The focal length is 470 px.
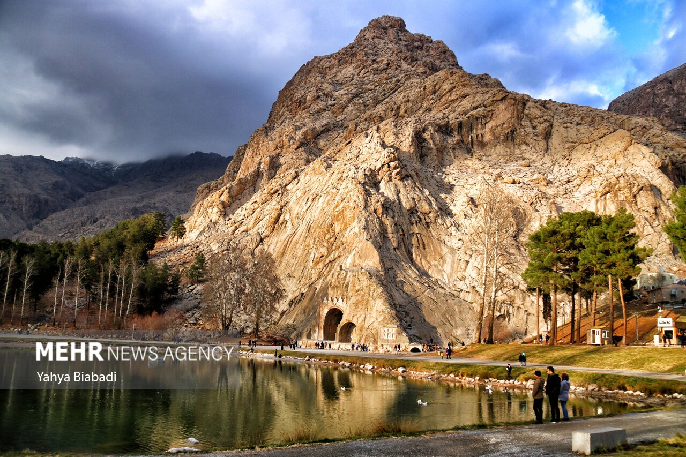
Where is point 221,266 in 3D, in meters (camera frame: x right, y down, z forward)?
(-19.74, 6.10, 76.81)

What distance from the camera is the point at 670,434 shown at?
1364cm

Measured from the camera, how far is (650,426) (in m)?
14.9

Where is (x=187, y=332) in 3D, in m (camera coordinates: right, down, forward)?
(-23.59, 15.81, 71.81)

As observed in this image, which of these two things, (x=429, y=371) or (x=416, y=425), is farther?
(x=429, y=371)

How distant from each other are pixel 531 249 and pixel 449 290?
2649 centimetres

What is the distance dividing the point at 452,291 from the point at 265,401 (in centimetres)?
5661

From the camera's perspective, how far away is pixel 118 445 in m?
16.2

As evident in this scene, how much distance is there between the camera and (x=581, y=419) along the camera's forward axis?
1736cm

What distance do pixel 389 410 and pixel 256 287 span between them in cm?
5447

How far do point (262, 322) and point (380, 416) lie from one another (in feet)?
196

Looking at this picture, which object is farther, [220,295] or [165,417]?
[220,295]

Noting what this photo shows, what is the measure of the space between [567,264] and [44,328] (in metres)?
75.9

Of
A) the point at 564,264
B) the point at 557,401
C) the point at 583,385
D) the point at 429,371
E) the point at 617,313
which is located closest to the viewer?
the point at 557,401

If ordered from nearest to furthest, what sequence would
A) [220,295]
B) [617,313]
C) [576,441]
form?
[576,441] → [617,313] → [220,295]

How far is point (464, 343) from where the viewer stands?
6581 cm

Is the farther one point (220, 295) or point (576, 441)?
point (220, 295)

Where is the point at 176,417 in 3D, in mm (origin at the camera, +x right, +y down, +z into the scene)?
(-7462, 8432, 21109)

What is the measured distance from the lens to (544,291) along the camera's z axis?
1973 inches

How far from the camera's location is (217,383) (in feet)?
104

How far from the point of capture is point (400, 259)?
79062mm

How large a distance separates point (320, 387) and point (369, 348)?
102ft

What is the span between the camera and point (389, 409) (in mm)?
23328
